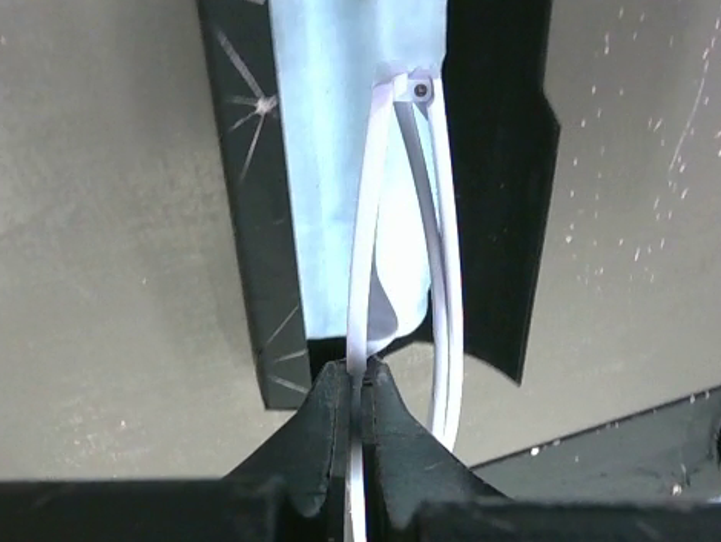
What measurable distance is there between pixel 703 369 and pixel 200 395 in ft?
0.92

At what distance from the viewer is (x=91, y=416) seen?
0.808 feet

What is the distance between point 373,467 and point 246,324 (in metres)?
0.17

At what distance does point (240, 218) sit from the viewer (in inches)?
7.36

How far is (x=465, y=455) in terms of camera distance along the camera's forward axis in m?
0.33

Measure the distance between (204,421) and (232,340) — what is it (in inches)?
1.81

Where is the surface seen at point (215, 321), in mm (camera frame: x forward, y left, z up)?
(239, 58, -20)

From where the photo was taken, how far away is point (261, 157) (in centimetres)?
17.8

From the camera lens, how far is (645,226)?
0.27 meters

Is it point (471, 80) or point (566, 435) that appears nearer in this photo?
point (471, 80)

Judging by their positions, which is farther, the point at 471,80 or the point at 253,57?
the point at 471,80

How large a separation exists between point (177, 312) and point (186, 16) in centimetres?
10.7

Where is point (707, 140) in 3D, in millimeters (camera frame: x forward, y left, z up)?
(257, -148, 55)

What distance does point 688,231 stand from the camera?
0.923ft

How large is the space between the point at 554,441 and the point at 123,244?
0.847ft

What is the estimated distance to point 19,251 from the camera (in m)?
0.20

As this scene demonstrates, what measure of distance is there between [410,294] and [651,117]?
0.393 feet

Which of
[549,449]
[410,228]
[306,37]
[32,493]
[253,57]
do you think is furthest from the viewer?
[549,449]

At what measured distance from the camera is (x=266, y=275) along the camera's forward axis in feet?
0.65

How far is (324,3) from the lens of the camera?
0.19m

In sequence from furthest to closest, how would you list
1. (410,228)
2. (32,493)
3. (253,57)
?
(410,228), (253,57), (32,493)

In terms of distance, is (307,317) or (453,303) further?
(307,317)

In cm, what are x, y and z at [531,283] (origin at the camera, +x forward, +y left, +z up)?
(21.4, -6.1, -0.5)
